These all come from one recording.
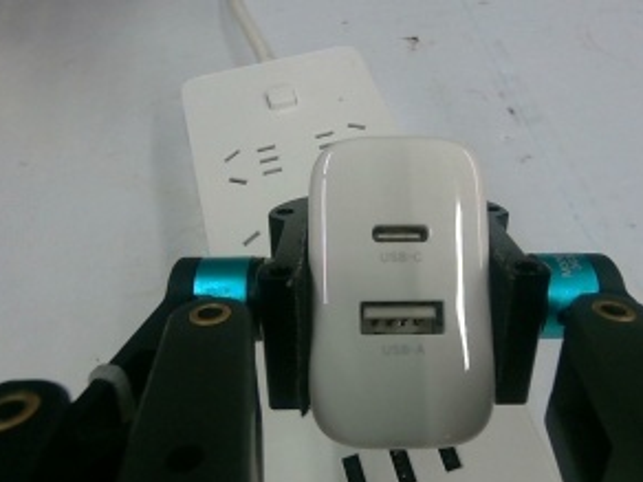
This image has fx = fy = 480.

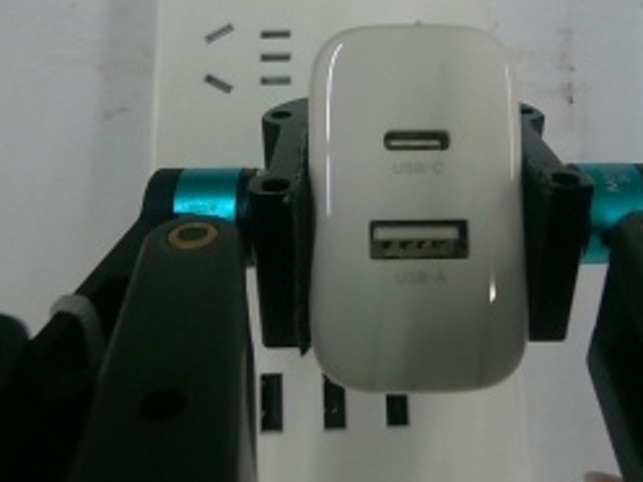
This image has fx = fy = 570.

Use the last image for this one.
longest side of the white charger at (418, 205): 2.4 inches
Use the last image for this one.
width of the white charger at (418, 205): 1.3 inches
